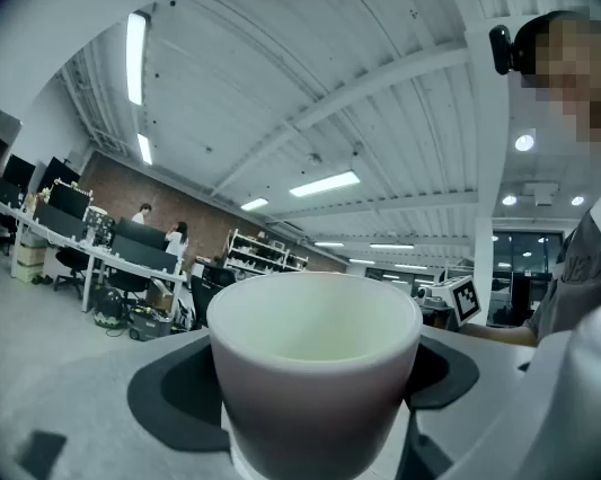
> What's the camera's distance to the point at (176, 168)? Measure in meters. A rough figure will do. Leave out the unit.
3.7
> Looking at this photo, is the point at (173, 205) farther from the camera than the point at (302, 121)?
Yes
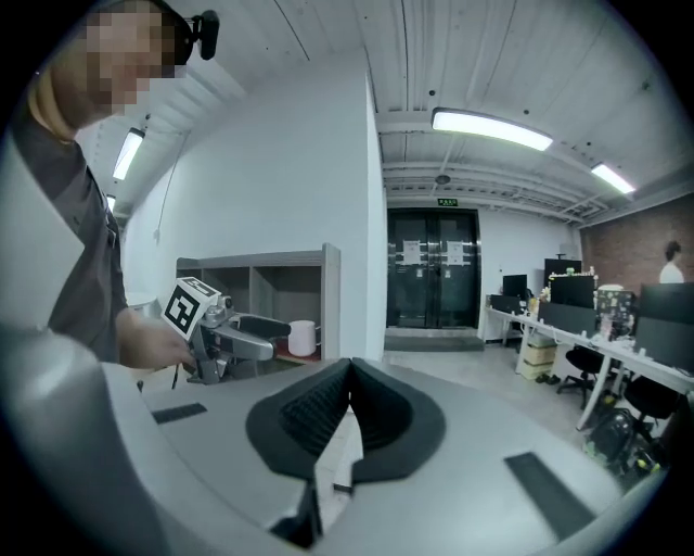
> What's the camera's distance to the shelf near (284, 283)? Measure in meters. A rough figure will do. Leave out the unit.
0.6
> Looking at this photo, is the point at (388, 211) farther from the camera than the point at (460, 161)?
Yes
